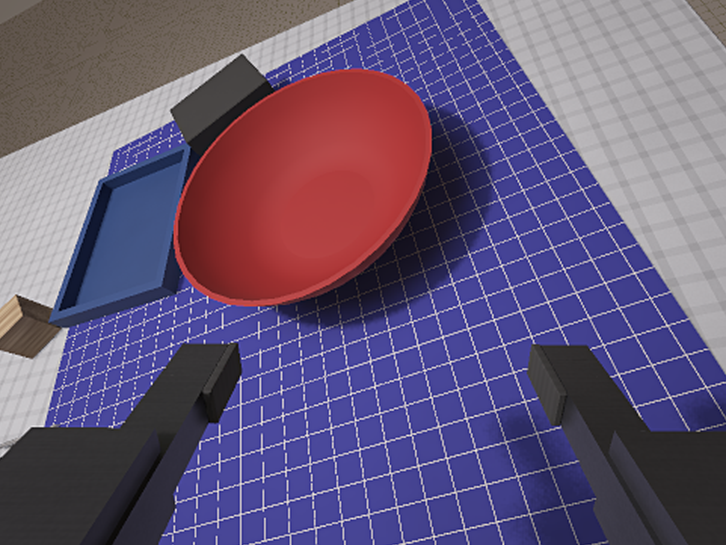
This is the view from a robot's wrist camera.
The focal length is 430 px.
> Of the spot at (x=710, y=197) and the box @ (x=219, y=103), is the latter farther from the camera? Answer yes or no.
Yes.
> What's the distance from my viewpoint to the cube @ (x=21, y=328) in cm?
31.7 cm.
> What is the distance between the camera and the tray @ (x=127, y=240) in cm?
34.8 cm.
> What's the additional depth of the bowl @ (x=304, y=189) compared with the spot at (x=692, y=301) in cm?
11.8 cm.
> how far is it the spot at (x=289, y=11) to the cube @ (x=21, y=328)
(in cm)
229.9 cm.
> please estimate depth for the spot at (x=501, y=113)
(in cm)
25.6 cm.
